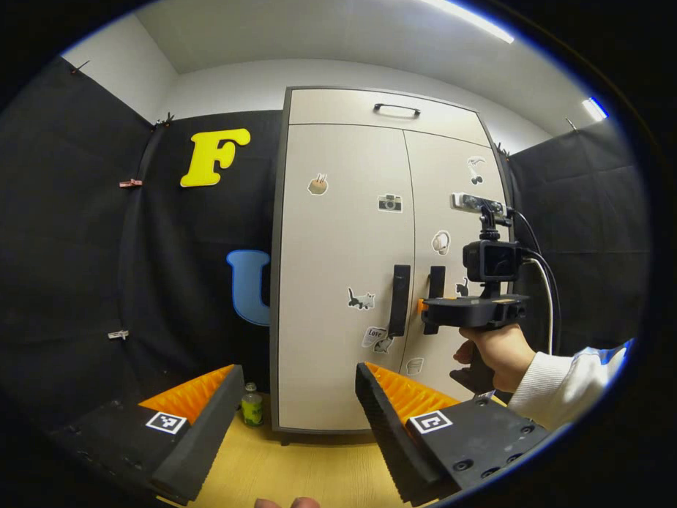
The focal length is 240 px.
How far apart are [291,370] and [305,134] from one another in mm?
577

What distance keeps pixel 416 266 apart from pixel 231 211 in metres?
0.707

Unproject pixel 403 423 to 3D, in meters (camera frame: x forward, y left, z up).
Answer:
(0.073, -0.033, -0.081)

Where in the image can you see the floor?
[298,467]

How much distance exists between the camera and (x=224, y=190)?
0.814m

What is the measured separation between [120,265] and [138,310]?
0.766ft

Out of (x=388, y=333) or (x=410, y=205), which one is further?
(x=410, y=205)

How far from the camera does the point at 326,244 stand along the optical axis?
0.437 metres

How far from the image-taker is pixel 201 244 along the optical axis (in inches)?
31.22

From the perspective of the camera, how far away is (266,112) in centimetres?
85.2

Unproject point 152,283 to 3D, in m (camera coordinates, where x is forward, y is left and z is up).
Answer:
(0.725, 0.746, -0.137)

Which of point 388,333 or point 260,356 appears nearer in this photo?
point 388,333

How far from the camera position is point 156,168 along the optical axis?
0.742 meters

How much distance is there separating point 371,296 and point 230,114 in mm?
1074

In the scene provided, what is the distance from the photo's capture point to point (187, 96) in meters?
0.852

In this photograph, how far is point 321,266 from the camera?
1.427ft

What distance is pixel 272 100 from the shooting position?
92.6cm

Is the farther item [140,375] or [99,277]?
[140,375]
